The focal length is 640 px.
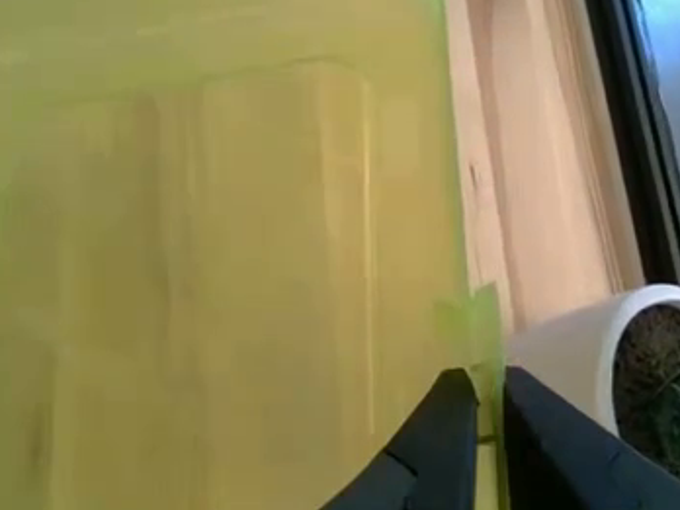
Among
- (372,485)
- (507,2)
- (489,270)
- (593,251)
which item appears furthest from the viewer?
(507,2)

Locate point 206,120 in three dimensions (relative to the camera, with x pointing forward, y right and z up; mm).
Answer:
(222, -43, 44)

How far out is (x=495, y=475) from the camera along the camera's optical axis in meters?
0.09

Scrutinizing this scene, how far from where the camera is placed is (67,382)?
0.20m

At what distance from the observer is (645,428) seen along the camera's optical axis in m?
0.20

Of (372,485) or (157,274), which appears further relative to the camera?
(157,274)

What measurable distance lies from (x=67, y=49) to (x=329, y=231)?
4.28 inches

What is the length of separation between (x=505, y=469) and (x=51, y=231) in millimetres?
171

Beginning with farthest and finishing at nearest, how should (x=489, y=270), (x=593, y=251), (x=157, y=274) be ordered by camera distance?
(x=593, y=251) → (x=489, y=270) → (x=157, y=274)

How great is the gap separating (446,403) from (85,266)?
0.16m

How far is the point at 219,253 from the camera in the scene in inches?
8.29

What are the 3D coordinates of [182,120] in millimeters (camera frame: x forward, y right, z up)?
(223, -51, 44)

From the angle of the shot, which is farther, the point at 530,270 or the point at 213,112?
the point at 530,270

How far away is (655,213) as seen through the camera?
34.2 cm

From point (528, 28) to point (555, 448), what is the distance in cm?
33.6

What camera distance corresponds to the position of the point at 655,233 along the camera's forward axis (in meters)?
0.34

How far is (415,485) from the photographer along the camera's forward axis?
0.07 metres

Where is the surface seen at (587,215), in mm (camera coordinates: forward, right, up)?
(328, 132, 21)

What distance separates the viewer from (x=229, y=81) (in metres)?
0.23

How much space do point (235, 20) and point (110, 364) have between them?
11.9 cm

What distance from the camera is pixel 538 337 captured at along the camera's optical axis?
0.24m

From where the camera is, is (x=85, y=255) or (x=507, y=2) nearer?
(x=85, y=255)

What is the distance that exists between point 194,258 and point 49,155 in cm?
5.8
